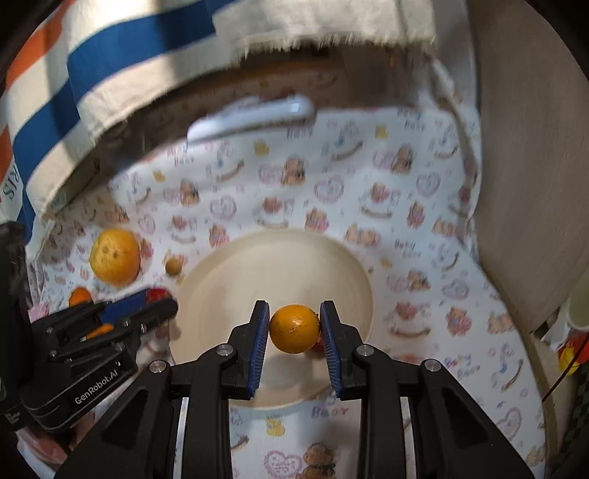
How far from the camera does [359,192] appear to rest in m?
0.26

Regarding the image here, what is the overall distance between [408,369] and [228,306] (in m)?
0.19

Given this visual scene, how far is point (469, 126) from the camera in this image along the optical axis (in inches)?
6.67

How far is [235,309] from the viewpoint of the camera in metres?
0.21

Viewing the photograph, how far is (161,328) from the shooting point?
8.46 inches

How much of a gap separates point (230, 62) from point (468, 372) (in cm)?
33.5

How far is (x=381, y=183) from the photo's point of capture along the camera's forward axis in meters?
0.25

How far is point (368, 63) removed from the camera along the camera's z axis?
17.5 centimetres

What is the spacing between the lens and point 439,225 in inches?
10.54

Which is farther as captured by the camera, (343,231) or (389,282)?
(343,231)

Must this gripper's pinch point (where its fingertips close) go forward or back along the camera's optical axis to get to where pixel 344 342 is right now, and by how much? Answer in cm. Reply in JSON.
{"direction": "back", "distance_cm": 4.7}

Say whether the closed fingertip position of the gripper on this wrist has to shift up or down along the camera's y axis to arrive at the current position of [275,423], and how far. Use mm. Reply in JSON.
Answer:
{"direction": "down", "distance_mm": 97}

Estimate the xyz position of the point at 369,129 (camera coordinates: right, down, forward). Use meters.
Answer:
(0.079, -0.127, 0.207)

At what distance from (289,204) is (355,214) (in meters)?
0.08

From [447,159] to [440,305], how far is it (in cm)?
17.4

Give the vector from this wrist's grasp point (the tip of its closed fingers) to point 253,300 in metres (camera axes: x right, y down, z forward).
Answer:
(-0.043, 0.016, 0.091)

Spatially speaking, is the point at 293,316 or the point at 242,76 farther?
the point at 242,76

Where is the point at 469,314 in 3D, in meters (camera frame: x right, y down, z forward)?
(0.179, 0.068, 0.173)

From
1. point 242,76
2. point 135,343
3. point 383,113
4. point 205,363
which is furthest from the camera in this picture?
point 242,76

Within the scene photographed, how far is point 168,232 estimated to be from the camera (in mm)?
290

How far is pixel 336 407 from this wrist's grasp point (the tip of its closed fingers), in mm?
90

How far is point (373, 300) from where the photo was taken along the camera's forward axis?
0.17m

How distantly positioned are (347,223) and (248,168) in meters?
0.14

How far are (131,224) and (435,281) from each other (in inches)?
16.71

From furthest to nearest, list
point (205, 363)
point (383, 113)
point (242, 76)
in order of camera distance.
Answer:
1. point (242, 76)
2. point (383, 113)
3. point (205, 363)

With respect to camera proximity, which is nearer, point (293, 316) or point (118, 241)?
point (293, 316)

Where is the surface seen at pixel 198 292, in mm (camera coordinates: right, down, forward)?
(-106, 47, 229)
